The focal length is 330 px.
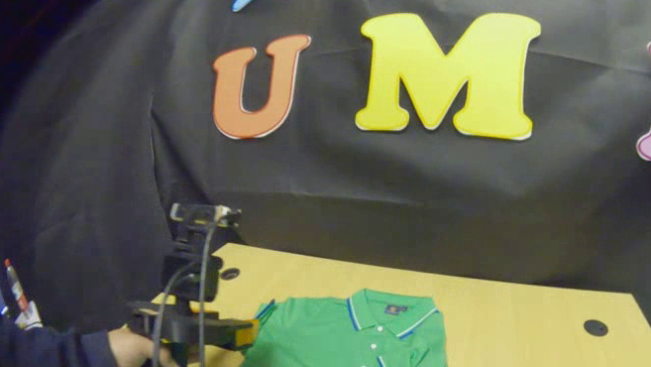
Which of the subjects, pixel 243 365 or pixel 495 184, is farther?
pixel 495 184

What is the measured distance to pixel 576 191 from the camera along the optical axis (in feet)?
1.542

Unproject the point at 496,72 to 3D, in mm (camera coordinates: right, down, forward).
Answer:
(289, -255, 511)

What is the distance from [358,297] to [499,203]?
1.177 ft

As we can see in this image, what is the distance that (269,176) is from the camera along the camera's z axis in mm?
803

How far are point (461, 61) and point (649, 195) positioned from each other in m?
0.487

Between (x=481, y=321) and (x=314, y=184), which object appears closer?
(x=481, y=321)

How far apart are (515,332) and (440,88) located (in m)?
0.545

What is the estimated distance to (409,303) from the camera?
0.573 m

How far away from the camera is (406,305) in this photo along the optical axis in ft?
1.854

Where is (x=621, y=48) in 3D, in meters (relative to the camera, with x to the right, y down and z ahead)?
(0.492, -0.356, 0.366)

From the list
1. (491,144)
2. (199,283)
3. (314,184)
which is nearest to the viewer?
(199,283)

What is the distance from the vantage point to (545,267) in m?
0.541

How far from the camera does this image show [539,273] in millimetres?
552

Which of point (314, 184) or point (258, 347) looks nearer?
point (258, 347)

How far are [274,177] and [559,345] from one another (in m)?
0.744

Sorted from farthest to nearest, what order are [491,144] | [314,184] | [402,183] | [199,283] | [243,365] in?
[314,184] → [402,183] → [491,144] → [243,365] → [199,283]

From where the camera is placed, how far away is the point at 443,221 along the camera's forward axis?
625 mm

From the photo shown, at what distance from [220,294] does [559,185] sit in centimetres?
78.3

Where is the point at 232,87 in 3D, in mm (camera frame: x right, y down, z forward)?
(-277, -302, 820)

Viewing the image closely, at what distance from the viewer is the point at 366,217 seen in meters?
0.706

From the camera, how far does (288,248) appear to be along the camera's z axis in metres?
0.852

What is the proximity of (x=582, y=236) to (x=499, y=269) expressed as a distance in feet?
0.674
